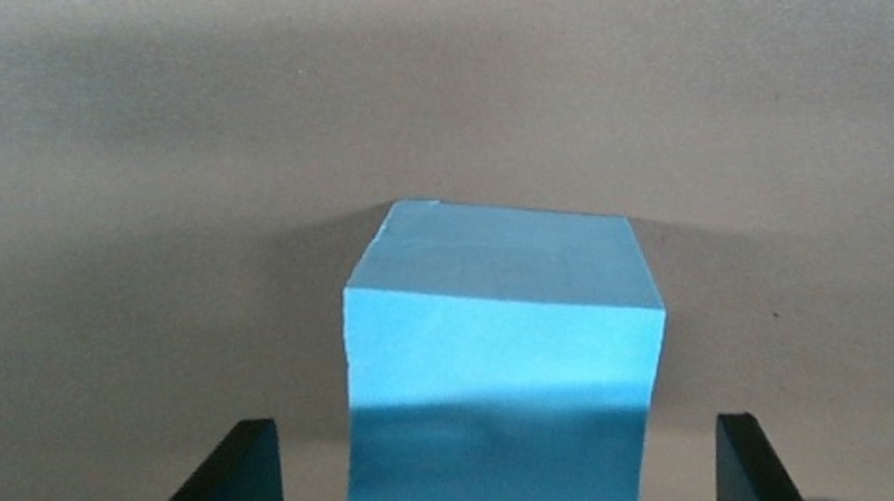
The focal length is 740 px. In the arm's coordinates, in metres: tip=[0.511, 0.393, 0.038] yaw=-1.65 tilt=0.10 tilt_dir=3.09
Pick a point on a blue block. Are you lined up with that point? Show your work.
Blue block: pixel (500, 389)
Spot straight below the gripper: (499, 431)
Error right in the picture ≈ 0.001 m
Error up in the picture ≈ 0.023 m
Picture right, in the arm's axes = (cos(yaw), sin(yaw)) = (cos(-1.65), sin(-1.65)) = (-0.079, -0.997)
Picture up, in the arm's axes = (-sin(yaw), cos(yaw)) = (0.997, -0.079)
Move = error right × picture right + error up × picture up = 0.001 × (-0.079, -0.997) + 0.023 × (0.997, -0.079) = (0.023, -0.003) m
Goal = tip + move = (0.511, 0.393) + (0.023, -0.003) = (0.534, 0.390) m
Length of the move = √(0.023² + (-0.003)²) = 0.023 m
Lined up (within 0.02 m)? 0.023 ≥ 0.02, so no
